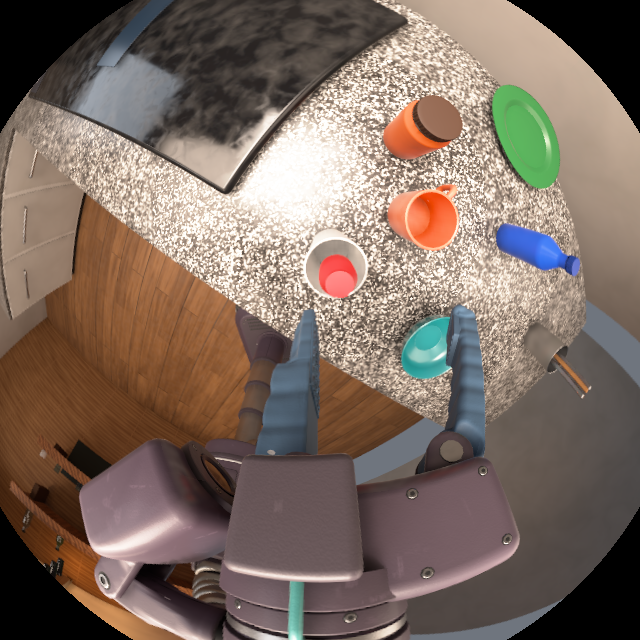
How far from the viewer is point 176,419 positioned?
2184 mm

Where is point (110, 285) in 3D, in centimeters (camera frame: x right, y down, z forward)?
(-181.7, -29.9, 131.5)

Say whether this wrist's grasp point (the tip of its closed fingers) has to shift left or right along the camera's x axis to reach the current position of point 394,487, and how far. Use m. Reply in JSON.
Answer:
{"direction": "right", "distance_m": 0.027}

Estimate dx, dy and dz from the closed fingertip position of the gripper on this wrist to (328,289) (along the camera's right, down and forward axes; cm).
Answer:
(1.0, -3.5, 1.1)

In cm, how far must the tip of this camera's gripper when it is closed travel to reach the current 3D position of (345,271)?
5.8

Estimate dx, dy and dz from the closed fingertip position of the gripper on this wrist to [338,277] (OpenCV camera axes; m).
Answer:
(0.020, -0.045, 0.005)

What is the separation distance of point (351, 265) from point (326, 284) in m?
0.03

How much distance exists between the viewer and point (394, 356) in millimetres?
503

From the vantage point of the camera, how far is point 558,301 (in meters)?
0.42

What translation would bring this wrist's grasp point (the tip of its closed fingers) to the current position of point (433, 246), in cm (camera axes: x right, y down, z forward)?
(17.1, -11.5, 8.8)

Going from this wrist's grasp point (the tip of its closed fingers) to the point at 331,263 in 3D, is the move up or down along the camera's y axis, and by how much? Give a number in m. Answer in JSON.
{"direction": "up", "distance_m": 0.061}

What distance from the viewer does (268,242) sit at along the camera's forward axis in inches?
14.77

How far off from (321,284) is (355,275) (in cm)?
3.6

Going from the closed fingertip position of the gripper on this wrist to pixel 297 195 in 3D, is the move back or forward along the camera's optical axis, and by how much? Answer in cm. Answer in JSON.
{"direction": "forward", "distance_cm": 13.1}

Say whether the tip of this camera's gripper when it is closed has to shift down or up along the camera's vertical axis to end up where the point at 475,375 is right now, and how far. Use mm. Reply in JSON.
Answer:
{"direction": "down", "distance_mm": 26}

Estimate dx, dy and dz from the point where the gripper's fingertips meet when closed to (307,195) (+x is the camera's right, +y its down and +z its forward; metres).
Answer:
(-0.019, -0.214, 0.132)

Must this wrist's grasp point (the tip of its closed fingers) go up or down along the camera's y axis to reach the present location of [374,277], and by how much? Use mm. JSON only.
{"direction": "up", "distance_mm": 85}

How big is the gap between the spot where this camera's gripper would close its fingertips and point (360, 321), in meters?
0.27

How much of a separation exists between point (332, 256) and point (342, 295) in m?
0.05

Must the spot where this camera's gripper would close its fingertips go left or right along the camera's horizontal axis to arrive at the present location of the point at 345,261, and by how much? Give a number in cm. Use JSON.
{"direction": "right", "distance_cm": 2.8}
